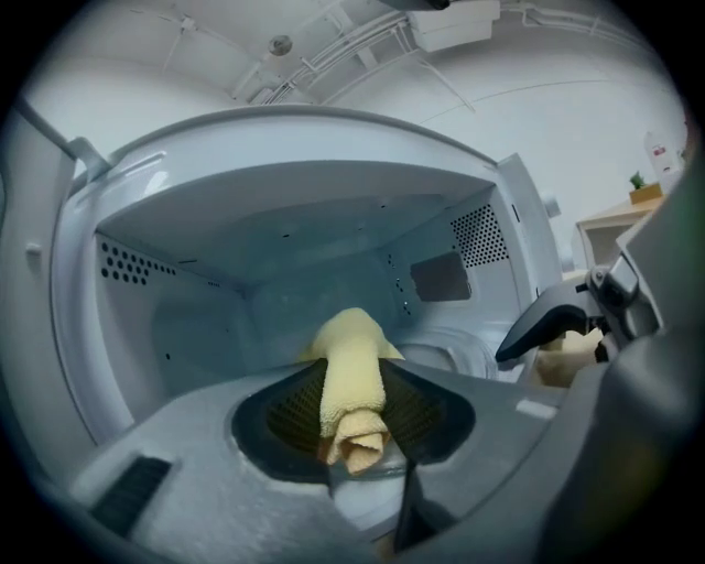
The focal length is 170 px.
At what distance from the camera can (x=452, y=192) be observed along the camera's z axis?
0.423ft

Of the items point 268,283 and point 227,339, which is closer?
point 227,339

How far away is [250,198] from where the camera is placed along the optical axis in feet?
0.201

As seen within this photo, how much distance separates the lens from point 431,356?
201mm

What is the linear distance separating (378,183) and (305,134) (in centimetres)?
4.6

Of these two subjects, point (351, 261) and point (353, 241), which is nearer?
point (353, 241)

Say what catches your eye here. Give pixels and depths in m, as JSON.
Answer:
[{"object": "yellow cloth", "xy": [353, 376], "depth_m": 0.084}]

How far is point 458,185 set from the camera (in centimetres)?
11.6

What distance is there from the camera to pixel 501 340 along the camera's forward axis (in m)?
0.156

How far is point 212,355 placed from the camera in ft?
0.405

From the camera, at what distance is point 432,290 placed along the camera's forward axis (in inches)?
10.29

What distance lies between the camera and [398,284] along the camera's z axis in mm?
340

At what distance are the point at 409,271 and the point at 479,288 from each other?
0.132 m

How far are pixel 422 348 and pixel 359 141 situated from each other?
0.839 ft

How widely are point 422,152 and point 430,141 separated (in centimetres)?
2.2

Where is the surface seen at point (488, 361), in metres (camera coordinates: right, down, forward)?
(0.143, 0.088, 0.135)

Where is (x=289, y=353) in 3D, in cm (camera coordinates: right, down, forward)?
(-11.4, 13.4, 27.4)

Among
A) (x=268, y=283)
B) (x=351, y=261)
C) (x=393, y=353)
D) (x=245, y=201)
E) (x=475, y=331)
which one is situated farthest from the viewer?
(x=351, y=261)
